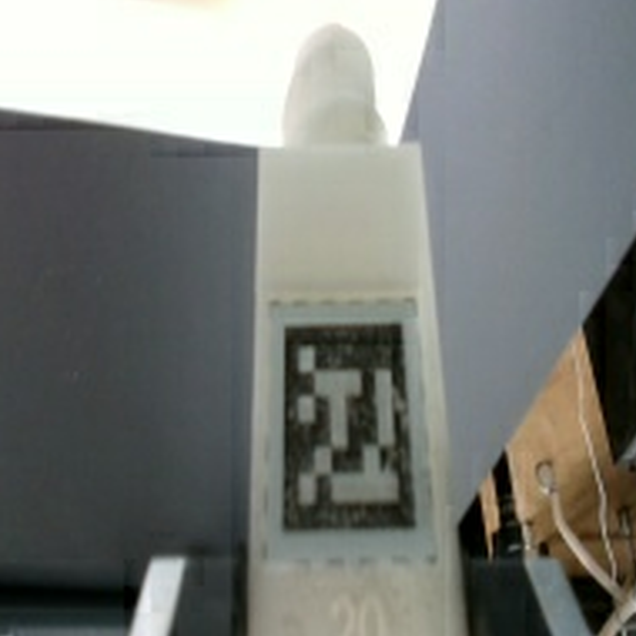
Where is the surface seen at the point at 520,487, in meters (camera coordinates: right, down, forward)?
(0.754, 0.354, 1.977)

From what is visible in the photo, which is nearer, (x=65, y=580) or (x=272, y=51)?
(x=272, y=51)

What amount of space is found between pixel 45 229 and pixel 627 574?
244.7 cm

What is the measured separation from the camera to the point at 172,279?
0.849 ft

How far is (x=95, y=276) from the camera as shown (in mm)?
254

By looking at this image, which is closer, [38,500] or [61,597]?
[38,500]

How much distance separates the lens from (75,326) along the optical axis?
10.68 inches

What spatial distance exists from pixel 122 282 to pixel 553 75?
7.89 inches

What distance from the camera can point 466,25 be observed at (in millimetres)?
199

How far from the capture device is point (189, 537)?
0.41 meters

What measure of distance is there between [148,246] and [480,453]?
245 millimetres

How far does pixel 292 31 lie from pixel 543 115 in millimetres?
122

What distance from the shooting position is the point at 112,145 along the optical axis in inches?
8.48

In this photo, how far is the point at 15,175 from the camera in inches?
8.65

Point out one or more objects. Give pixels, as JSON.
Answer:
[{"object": "leg", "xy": [346, 312]}]

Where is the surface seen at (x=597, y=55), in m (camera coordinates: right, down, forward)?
(0.111, -0.059, 0.211)

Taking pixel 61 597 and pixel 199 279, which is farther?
pixel 61 597

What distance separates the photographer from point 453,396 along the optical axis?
33.5 cm
